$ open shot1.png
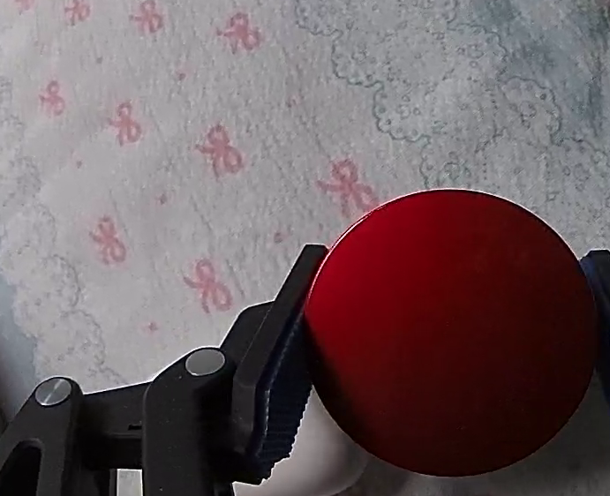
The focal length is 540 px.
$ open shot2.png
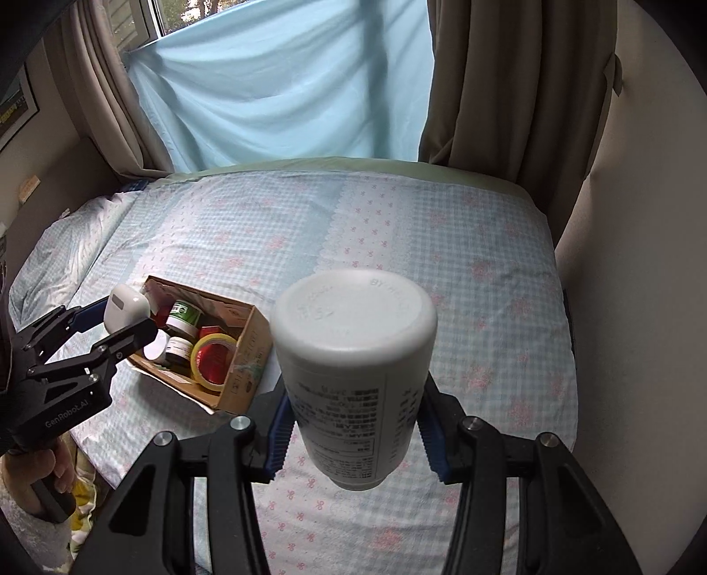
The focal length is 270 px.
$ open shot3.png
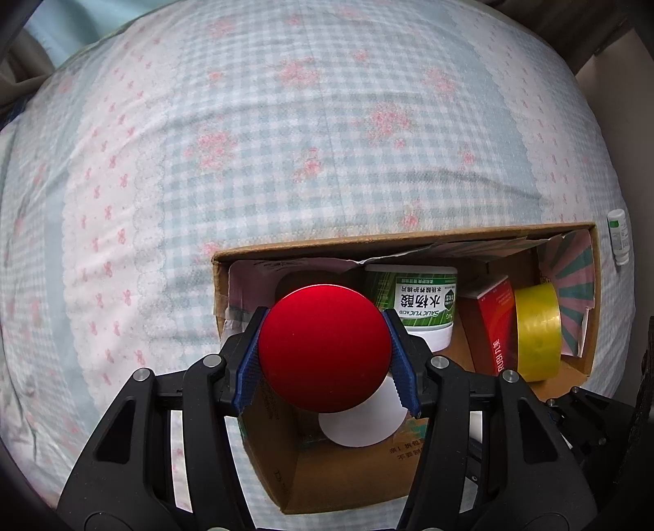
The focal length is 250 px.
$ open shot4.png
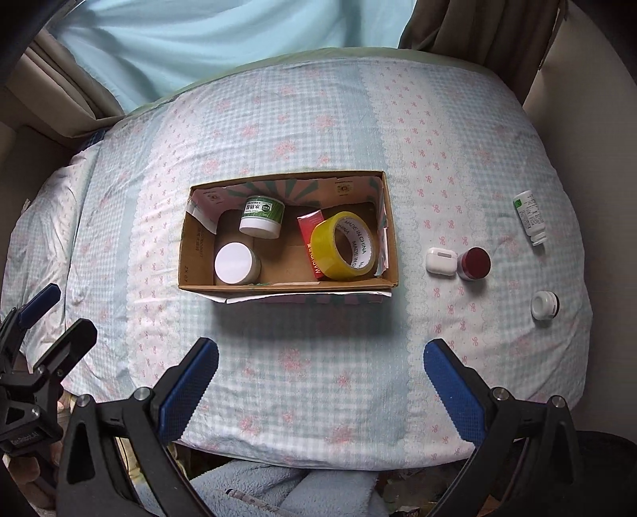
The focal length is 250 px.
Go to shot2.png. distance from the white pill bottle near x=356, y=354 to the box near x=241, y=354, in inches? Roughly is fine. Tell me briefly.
roughly 14 inches
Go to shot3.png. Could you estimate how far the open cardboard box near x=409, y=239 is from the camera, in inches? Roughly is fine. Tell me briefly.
The camera is 4 inches from the open cardboard box near x=409, y=239.
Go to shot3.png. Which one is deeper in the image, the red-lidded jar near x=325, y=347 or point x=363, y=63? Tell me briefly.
Point x=363, y=63.
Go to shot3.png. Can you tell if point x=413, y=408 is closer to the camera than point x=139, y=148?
Yes
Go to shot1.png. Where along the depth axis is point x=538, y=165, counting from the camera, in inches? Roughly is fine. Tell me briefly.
The camera is 5 inches from point x=538, y=165.
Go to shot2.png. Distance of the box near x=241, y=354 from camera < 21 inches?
Yes
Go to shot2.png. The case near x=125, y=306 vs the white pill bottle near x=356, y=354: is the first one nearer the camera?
No
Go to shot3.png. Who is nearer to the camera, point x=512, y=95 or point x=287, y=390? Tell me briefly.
Point x=287, y=390 is the nearer one.
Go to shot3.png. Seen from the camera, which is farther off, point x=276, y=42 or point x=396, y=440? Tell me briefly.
Point x=276, y=42, I'd say.
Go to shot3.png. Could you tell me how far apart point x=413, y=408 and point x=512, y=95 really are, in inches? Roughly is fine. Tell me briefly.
Best guess: 16 inches.
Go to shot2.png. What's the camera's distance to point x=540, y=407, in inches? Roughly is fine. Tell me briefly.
Depth: 13 inches.
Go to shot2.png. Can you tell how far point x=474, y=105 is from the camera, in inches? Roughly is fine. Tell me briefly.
Looks like 19 inches.
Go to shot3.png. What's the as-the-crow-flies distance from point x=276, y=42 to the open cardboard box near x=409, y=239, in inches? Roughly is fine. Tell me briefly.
The distance is about 11 inches.
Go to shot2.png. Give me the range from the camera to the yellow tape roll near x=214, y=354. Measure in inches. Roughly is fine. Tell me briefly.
Depth: 17 inches.
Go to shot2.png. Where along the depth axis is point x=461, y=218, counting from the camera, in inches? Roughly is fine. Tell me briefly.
22 inches from the camera.
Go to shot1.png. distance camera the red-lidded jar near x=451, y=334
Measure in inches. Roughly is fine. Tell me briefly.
Maybe 4 inches.
